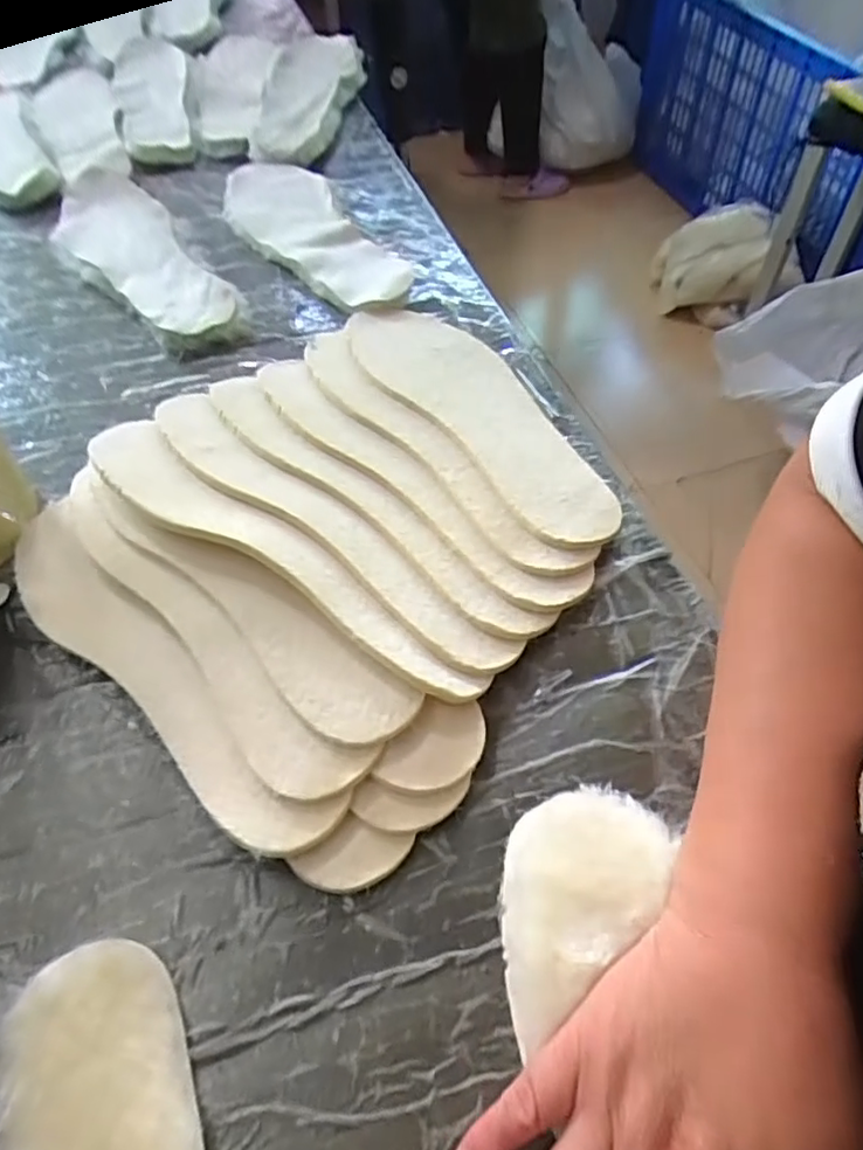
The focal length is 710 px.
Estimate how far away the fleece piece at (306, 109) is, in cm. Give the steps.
Edge pixels: (335, 35), (280, 164)
Actual size: about 15.0 cm
Size in pixels = sqrt((335 - 280)^2 + (164 - 35)^2) = 140 px
Depth = focal length * actual size / size in pixels = 710 * 15.0 / 140 = 76.1 cm
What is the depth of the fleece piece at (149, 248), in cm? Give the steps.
Edge pixels: (65, 190), (232, 324)
Actual size: about 18.1 cm
Size in pixels = sqrt((232 - 65)^2 + (324 - 190)^2) = 214 px
Depth = focal length * actual size / size in pixels = 710 * 18.1 / 214 = 60.1 cm
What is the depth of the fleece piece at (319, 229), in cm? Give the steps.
Edge pixels: (233, 171), (402, 302)
Actual size: about 18.8 cm
Size in pixels = sqrt((402 - 233)^2 + (302 - 171)^2) = 214 px
Depth = focal length * actual size / size in pixels = 710 * 18.8 / 214 = 62.4 cm
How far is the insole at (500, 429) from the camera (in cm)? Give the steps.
Edge pixels: (368, 313), (606, 542)
Actual size: about 22.8 cm
Size in pixels = sqrt((606 - 368)^2 + (542 - 313)^2) = 330 px
Depth = focal length * actual size / size in pixels = 710 * 22.8 / 330 = 49.1 cm
